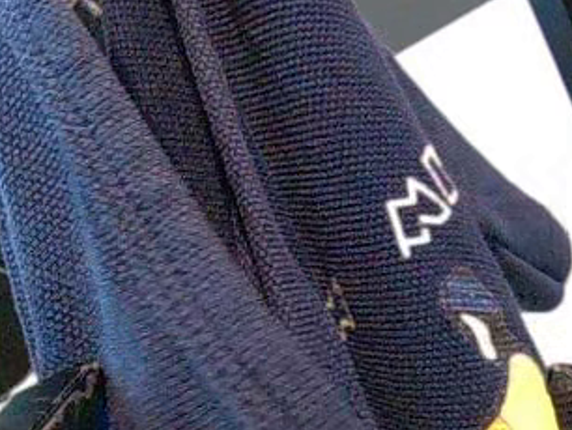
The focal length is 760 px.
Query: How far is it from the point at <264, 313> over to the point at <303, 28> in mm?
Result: 46
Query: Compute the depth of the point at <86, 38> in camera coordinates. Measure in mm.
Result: 98
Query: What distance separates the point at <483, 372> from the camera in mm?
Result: 112
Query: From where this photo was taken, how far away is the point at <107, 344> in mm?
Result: 101
